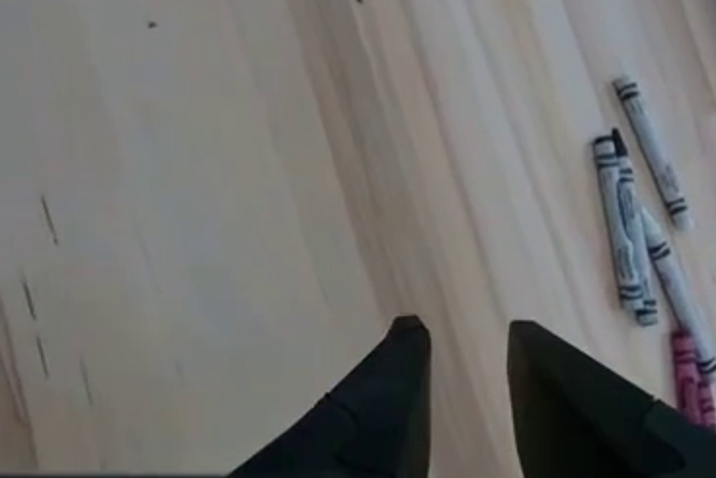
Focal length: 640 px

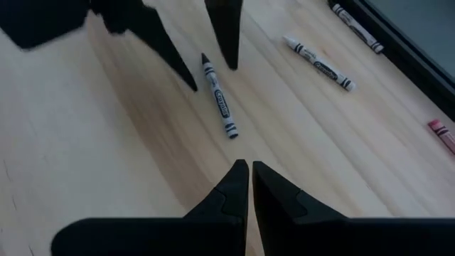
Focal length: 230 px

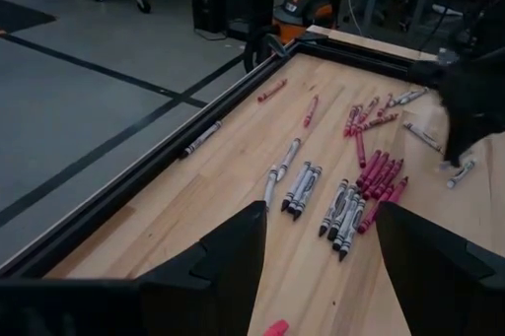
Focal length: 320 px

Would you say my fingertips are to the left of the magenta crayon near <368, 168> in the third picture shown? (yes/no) Yes.
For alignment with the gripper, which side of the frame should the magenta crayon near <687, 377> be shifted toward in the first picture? Left.
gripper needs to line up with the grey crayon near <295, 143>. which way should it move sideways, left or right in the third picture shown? Left.
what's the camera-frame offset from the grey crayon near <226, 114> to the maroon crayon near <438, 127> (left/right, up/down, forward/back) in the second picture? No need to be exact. Right by 210mm, down by 11mm, forward by 24mm.
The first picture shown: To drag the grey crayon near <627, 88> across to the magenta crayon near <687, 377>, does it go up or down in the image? Down.
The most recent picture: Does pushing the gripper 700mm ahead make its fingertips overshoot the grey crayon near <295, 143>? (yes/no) Yes.
